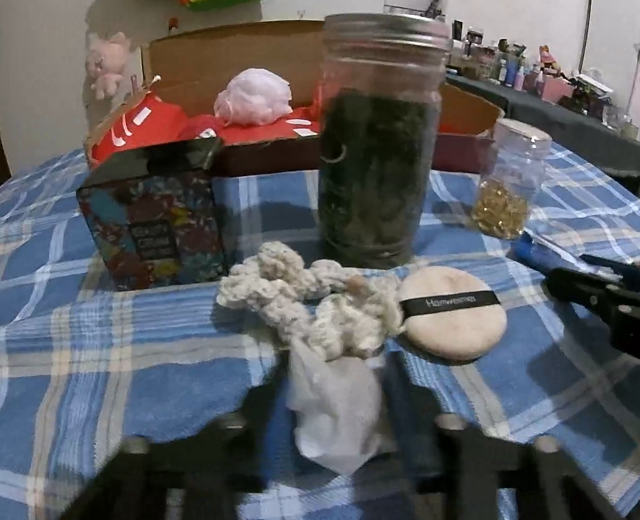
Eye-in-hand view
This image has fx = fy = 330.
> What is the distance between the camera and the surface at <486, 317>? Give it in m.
Its depth is about 0.132 m.
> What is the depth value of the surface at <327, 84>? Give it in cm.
It's 13.1 cm away.
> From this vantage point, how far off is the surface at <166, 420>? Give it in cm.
Maybe 10.2 cm.
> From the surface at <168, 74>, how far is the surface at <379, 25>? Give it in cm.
They're about 39.8 cm apart.
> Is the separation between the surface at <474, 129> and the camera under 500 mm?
yes
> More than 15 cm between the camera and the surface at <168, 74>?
yes
